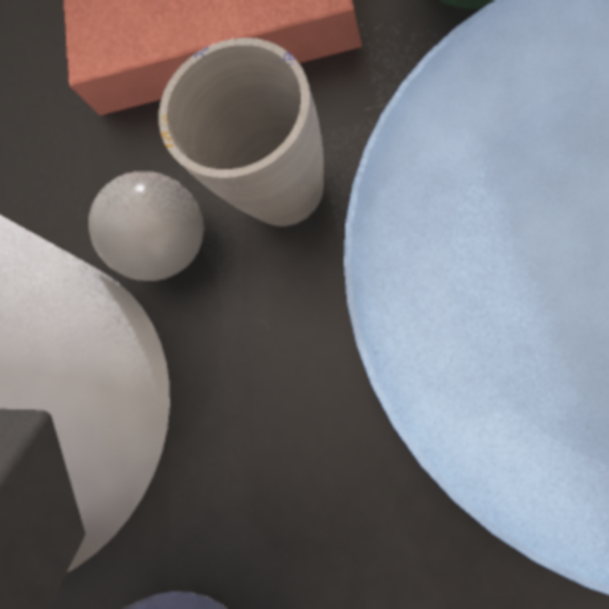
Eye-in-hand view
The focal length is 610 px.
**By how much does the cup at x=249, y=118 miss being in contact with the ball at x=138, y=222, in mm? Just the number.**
11

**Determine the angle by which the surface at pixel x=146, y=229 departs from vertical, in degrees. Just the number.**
54

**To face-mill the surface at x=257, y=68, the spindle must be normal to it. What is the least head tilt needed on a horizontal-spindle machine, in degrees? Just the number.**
4

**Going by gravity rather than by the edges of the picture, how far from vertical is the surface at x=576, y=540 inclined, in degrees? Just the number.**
56

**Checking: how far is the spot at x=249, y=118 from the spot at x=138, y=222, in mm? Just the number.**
56

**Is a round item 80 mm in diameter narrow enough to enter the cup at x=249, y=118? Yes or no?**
no

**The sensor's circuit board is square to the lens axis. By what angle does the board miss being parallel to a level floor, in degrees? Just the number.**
20

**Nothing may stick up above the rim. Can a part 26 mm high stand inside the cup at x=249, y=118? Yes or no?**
yes

